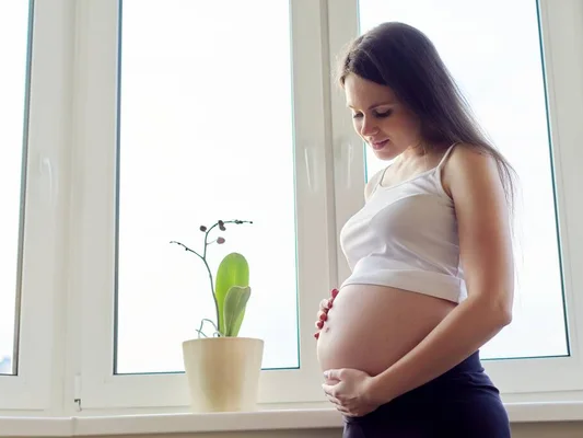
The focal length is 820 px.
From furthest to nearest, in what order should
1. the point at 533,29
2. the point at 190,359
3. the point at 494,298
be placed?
the point at 533,29 → the point at 190,359 → the point at 494,298

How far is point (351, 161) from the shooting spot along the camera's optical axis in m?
1.76

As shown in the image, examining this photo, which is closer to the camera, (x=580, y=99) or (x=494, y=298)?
(x=494, y=298)

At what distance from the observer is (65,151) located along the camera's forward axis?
1749 millimetres

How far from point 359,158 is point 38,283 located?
718mm

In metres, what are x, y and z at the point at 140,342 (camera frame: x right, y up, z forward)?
(-0.31, -0.26, 1.70)

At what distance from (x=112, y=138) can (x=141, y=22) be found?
0.29m

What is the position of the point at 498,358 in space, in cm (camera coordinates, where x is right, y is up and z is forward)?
(43, -29, 170)

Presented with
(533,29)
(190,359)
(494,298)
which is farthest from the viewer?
(533,29)

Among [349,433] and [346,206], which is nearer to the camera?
[349,433]

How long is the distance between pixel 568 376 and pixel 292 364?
0.57 meters

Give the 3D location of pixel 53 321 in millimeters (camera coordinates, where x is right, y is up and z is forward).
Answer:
(-486, -209, 1672)

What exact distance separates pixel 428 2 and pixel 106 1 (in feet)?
2.38

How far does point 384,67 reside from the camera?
4.07 ft

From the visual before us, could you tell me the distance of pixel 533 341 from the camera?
1716mm

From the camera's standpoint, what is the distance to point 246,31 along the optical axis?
187 cm

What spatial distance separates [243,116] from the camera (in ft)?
5.98

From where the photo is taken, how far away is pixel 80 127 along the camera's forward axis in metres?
1.76

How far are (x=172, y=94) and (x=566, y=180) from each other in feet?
2.89

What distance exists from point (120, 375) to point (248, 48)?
770 millimetres

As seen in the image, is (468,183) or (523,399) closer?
(468,183)

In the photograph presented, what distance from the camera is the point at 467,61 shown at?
1831 mm

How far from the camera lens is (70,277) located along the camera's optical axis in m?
1.69
